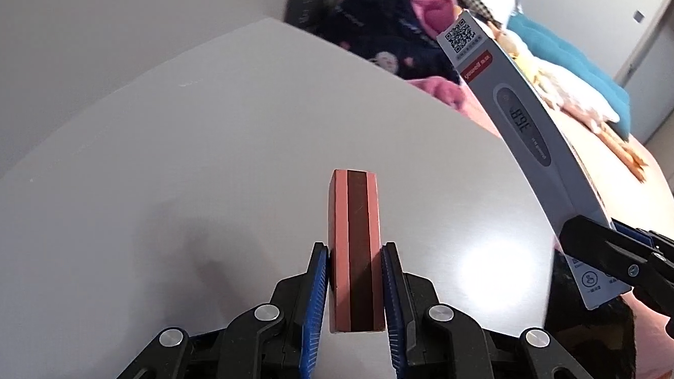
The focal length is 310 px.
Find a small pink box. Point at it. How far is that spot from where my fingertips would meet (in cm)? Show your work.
Where the fingertips would meet: pixel (355, 265), depth ≈ 13.1 cm
Small pink box: pixel (355, 252), depth ≈ 11.3 cm
Ahead = object depth - fingertip depth = 11.3 - 13.1 = -1.8 cm
Right of the fingertips ≈ 0.0 cm
Down from the fingertips ≈ -1.0 cm
Distance = √(ahead² + right² + down²) = √((-1.8)² + 0.0² + (-1.0)²) = 2.1 cm
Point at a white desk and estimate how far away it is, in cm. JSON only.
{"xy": [151, 191], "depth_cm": 21.1}
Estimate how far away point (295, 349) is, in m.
0.070
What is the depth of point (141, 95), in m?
0.267
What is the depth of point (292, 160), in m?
0.270
